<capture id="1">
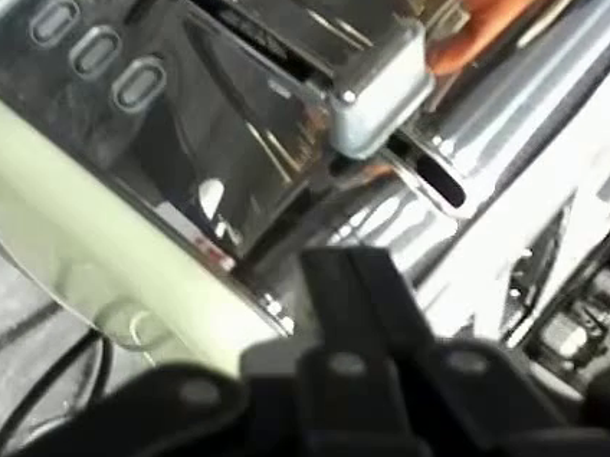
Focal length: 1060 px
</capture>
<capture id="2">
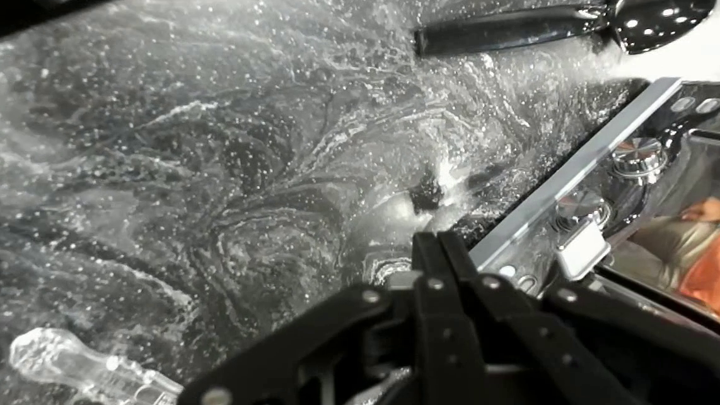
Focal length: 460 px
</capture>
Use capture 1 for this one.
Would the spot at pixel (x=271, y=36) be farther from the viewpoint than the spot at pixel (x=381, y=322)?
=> yes
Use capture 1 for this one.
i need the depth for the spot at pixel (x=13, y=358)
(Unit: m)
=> 0.489
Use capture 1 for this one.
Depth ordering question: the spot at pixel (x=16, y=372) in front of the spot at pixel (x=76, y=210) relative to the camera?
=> no
